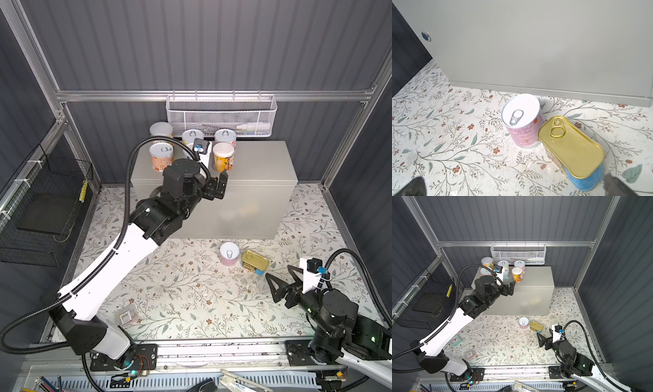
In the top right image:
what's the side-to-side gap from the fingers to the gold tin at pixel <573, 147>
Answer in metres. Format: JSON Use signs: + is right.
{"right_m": 0.084}

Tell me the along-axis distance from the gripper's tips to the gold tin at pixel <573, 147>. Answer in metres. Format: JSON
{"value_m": 0.132}

